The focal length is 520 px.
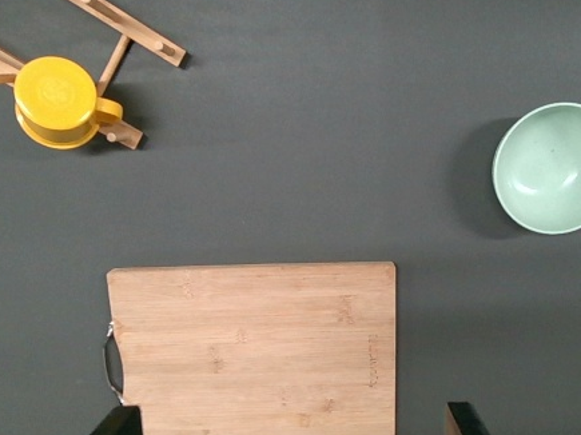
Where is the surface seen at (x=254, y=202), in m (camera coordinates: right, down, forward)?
(-0.040, -0.017, 0.591)

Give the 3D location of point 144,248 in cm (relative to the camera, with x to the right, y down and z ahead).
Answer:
(-16.7, 3.7, 60.9)

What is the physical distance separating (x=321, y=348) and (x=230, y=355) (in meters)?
0.11

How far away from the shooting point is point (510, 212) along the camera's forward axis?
530 mm

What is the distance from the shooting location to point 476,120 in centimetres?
56.0

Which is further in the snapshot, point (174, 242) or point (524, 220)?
point (174, 242)

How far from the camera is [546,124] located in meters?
0.54

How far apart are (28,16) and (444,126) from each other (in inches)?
17.99

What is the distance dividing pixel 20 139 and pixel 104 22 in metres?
0.16

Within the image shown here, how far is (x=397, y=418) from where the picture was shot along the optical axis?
24.62 inches

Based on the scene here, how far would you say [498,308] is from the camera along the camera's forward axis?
59.3 cm

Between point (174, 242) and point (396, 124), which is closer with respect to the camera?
point (396, 124)

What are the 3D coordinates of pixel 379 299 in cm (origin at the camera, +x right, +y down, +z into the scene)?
(10.3, 9.5, 58.7)

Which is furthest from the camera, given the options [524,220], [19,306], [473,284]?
[19,306]

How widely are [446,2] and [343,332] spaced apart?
0.38 m

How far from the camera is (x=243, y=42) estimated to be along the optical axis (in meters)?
0.56

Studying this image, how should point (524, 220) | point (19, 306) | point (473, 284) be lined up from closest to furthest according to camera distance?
1. point (524, 220)
2. point (473, 284)
3. point (19, 306)

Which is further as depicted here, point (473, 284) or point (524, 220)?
point (473, 284)

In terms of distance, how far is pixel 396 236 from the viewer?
587 millimetres

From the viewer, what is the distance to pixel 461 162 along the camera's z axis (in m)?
0.57

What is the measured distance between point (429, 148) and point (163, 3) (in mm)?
322

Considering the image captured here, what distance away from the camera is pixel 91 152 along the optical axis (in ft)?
1.95

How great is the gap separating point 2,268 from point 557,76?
66.5 cm
